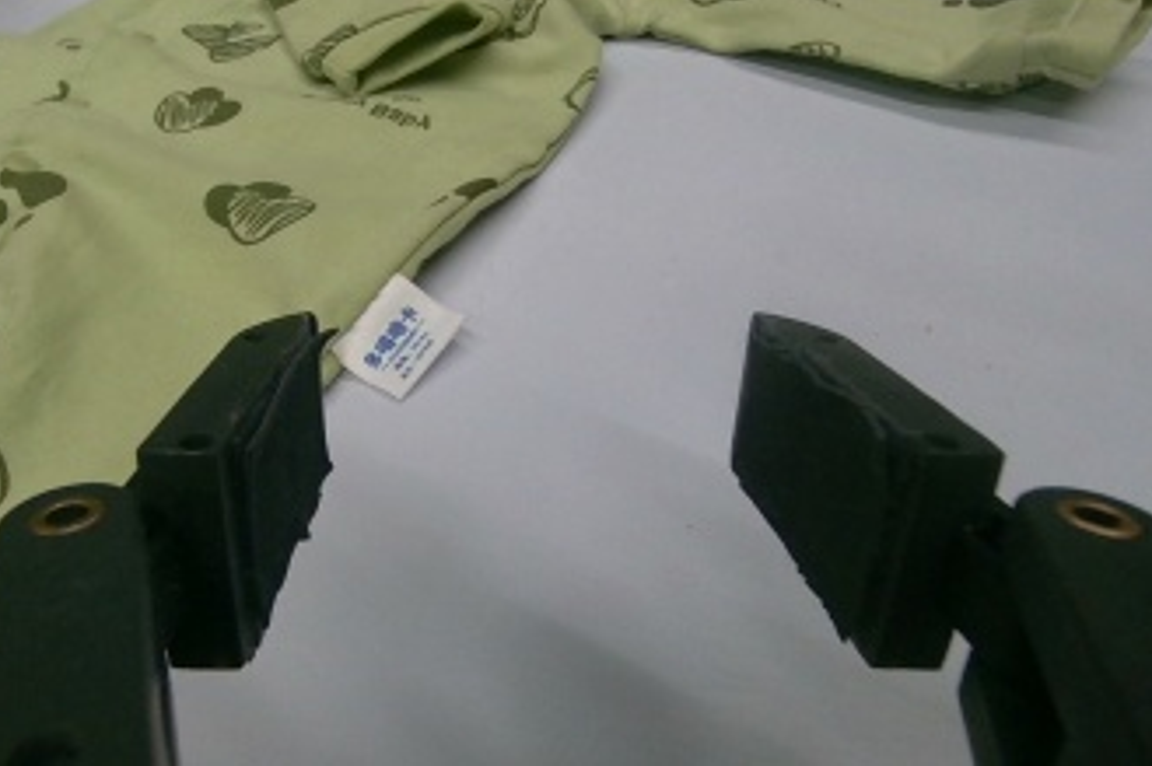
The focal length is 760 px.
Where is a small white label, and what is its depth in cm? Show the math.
Position in the image: (400, 337)
Opposite edges: (363, 380), (429, 298)
Span in pixels = sqrt((429 - 363)^2 + (380 - 298)^2) = 105 px
Physical span ≈ 2.5 cm
Depth = focal length * physical span / span in pixels = 760 * 2.5 / 105 = 18.1 cm
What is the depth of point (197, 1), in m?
0.338
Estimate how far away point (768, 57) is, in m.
0.275
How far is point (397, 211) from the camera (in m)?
0.196
